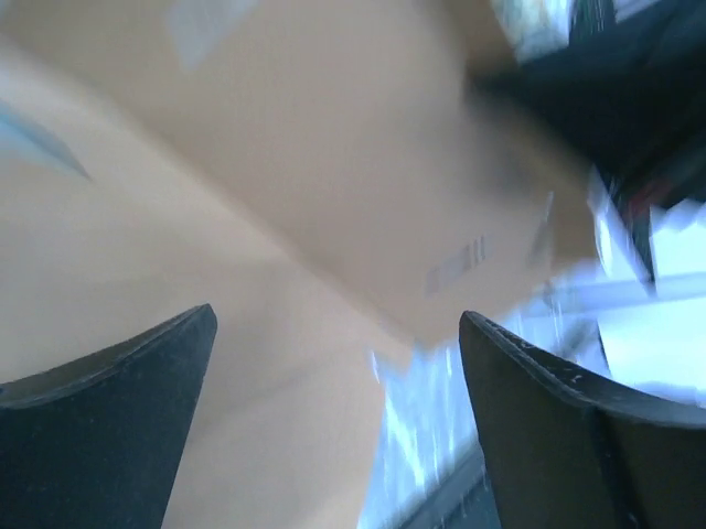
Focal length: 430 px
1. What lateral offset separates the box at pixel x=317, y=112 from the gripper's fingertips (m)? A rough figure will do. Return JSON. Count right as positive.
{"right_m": -0.01}
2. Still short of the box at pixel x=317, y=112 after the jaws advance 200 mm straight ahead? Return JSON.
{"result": false}
